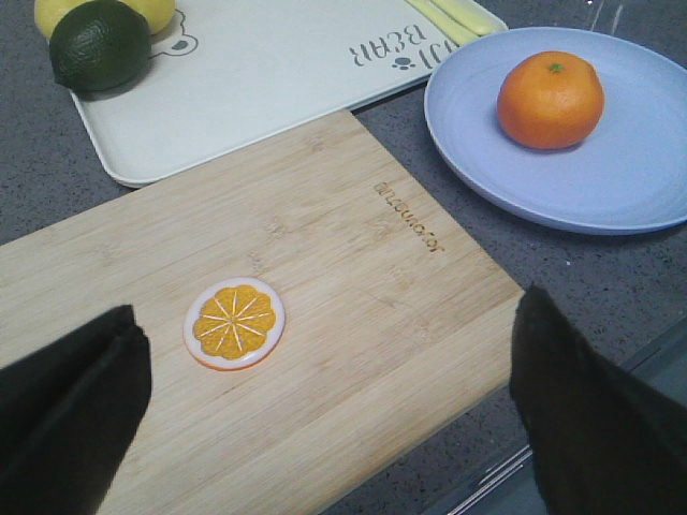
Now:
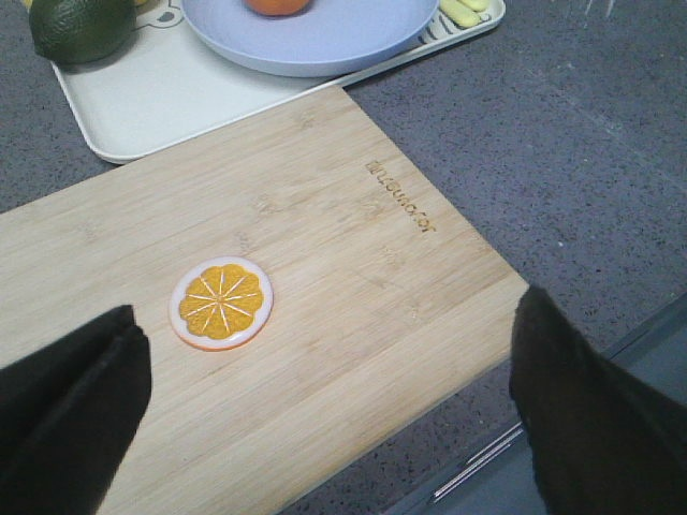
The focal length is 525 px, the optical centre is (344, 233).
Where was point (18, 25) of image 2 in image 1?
[38, 54]
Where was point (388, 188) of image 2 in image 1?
[396, 209]
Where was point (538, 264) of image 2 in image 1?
[546, 283]
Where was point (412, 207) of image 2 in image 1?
[421, 227]
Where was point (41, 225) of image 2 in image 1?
[59, 248]
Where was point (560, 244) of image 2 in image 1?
[568, 263]
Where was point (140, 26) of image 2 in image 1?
[154, 54]
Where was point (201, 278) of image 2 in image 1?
[214, 299]
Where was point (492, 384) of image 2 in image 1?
[502, 403]
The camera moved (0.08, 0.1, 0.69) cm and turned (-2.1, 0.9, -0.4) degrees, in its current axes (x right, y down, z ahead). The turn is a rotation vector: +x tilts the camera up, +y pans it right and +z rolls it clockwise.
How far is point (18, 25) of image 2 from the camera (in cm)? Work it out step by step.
Same point in image 1: (38, 54)
Lens distortion: small
With the camera's turn undone = (38, 54) rotated by (2.1, -0.9, 0.4) degrees = (24, 28)
Disparity in x = 24 - 18 = 6 px, too small to triangulate
Depth ~ 48.7 cm
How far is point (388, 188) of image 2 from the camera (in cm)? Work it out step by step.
Same point in image 1: (396, 209)
Lens distortion: small
With the camera's turn undone = (396, 209) rotated by (2.1, -0.9, 0.4) degrees = (388, 190)
Disparity in y = 190 - 188 = 2 px, too small to triangulate
Depth ~ 35.3 cm
